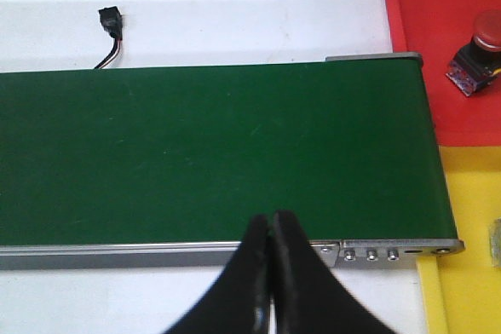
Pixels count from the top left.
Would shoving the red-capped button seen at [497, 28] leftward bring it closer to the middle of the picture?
yes
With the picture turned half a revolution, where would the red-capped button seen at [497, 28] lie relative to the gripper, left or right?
left
